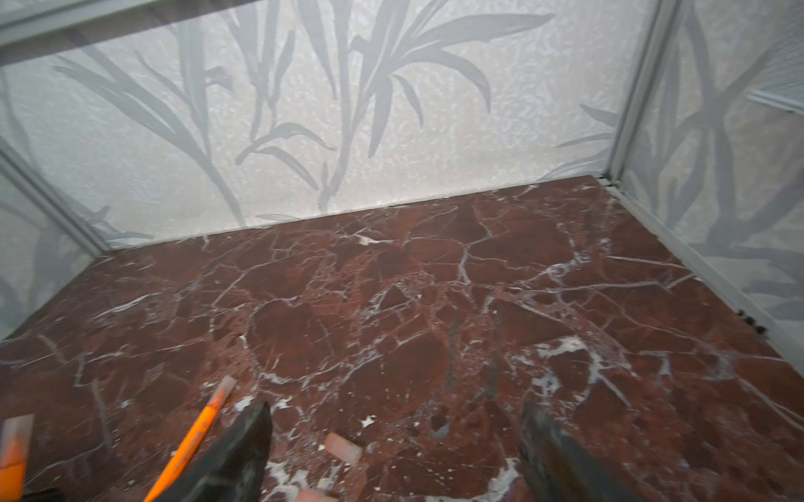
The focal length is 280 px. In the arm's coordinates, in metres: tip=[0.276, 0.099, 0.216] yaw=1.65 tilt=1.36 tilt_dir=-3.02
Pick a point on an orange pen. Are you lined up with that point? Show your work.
Orange pen: at (188, 446)
Spot straight below the gripper: below the picture
Error right in the picture ≈ -0.260 m
Error up in the picture ≈ 0.073 m
Picture right, in the arm's axes = (cos(yaw), sin(yaw)) = (cos(1.65), sin(1.65)) = (-0.079, 0.997)
Picture up, in the arm's axes = (-sin(yaw), cos(yaw)) = (-0.997, -0.079)
Move = error right * picture right + error up * picture up = -0.260 * (-0.079, 0.997) + 0.073 * (-0.997, -0.079) = (-0.052, -0.265) m
New position = tip + move = (0.276, 0.099) + (-0.052, -0.265) = (0.224, -0.166) m
Distance to move = sqrt((-0.052)^2 + (-0.265)^2) = 0.270 m
Lined up (within 0.02 m)? 0.270 >= 0.02, so no
